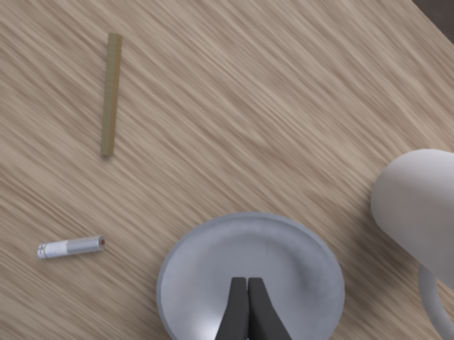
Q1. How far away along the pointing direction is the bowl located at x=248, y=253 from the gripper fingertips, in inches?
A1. 2.7

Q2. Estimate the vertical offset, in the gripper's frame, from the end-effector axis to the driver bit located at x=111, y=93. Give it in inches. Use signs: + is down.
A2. -3.7

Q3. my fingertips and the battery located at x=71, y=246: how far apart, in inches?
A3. 5.2

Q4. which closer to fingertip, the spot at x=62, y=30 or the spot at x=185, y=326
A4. spot at x=185, y=326

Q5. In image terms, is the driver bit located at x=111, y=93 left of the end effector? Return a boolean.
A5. true

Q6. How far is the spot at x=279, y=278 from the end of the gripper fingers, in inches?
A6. 3.3

